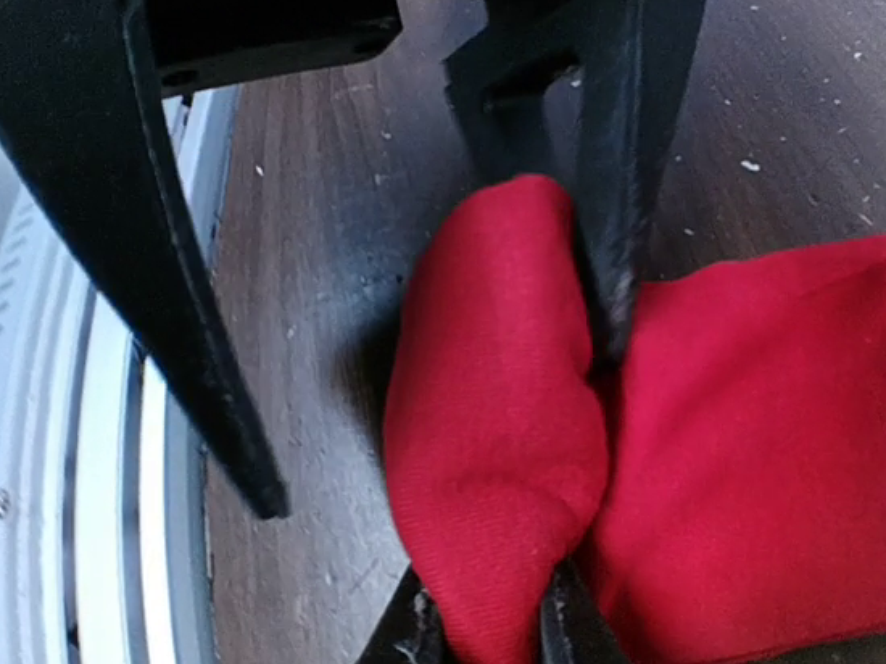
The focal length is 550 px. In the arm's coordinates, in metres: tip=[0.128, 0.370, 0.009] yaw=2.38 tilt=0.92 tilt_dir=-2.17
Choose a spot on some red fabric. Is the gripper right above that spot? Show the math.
Red fabric: at (796, 464)
Going straight down, the gripper lands at: (492, 570)
Offset right in the image ≈ 0.058 m
Offset up in the image ≈ 0.013 m
Image right, in the arm's axes = (cos(yaw), sin(yaw)) = (cos(2.38), sin(2.38)) = (-0.724, 0.690)
Image up, in the arm's axes = (-sin(yaw), cos(yaw)) = (-0.690, -0.724)
Move = offset right * image right + offset up * image up = 0.058 * (-0.724, 0.690) + 0.013 * (-0.690, -0.724) = (-0.051, 0.031) m
Goal = tip + move = (0.128, 0.370) + (-0.051, 0.031) = (0.077, 0.401) m
Length of the move = sqrt((-0.051)^2 + 0.031^2) = 0.060 m
Lined up (within 0.02 m)? 0.060 >= 0.02, so no
